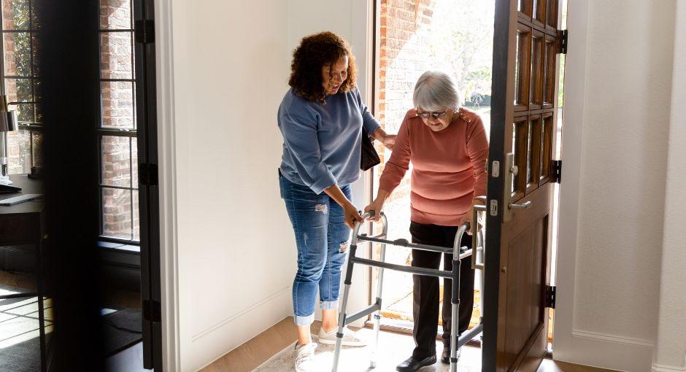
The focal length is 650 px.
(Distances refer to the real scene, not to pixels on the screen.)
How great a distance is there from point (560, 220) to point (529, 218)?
0.57m

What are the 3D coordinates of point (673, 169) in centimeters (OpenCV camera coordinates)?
(145, -7, 286)

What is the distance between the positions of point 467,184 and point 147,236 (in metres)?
1.51

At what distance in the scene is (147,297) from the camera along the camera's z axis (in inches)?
122

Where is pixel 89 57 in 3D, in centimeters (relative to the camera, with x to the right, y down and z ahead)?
(-105, -53, 269)

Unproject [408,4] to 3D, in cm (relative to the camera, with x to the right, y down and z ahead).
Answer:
(44, -123, 440)

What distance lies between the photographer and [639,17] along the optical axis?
119 inches

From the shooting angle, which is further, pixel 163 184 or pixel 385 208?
pixel 385 208

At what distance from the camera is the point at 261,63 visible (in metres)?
3.64

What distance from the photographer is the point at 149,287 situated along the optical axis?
309 cm

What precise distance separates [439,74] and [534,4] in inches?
18.7

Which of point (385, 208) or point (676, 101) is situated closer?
point (676, 101)

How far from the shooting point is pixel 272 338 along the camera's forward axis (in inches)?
146

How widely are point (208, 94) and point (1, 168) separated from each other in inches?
42.8

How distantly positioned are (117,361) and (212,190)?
92 cm

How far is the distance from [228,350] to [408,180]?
2028 mm

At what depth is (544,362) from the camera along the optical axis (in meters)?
3.36

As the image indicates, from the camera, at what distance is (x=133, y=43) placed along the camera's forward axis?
292 centimetres

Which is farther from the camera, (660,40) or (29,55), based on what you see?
(660,40)

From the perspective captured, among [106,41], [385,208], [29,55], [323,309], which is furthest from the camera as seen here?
[385,208]

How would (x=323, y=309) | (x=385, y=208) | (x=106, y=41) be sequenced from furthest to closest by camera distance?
(x=385, y=208)
(x=323, y=309)
(x=106, y=41)

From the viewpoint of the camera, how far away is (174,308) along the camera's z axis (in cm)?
306

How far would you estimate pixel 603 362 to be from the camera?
3.31 m
